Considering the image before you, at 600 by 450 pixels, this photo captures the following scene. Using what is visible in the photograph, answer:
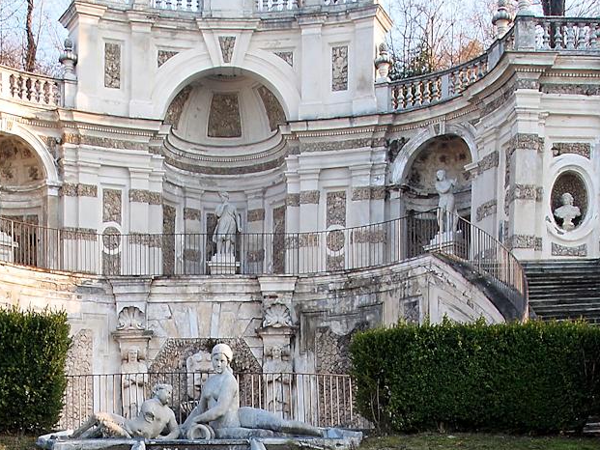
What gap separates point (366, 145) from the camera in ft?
93.7

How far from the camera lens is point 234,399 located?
613 inches

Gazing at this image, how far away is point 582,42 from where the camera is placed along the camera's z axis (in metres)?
24.6

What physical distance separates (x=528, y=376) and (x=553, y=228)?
821cm

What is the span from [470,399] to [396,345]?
1274 millimetres

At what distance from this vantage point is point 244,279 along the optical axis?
86.2 ft

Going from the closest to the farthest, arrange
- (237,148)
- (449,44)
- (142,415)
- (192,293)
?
(142,415)
(192,293)
(237,148)
(449,44)

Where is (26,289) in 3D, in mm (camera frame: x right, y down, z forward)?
(-6055, 1430, 25009)

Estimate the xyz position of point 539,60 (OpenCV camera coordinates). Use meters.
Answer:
(4.94, -3.41, 23.79)

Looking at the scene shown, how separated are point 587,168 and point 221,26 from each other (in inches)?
402

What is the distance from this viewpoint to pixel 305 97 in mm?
29350

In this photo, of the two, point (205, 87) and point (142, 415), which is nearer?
point (142, 415)

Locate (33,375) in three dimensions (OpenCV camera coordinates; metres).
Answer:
(-3.85, 2.18, 16.37)

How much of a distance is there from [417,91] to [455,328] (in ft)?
41.2

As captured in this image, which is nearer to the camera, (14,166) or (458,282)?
(458,282)

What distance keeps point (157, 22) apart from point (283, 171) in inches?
198

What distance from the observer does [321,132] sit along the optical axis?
1135 inches

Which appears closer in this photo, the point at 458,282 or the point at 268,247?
the point at 458,282

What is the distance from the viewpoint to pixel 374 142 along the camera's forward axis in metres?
28.6

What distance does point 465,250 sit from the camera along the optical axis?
25.9m

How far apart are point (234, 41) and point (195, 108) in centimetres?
244

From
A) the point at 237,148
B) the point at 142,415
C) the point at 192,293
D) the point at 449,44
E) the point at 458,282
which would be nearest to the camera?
the point at 142,415

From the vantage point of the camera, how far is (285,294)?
26307 mm
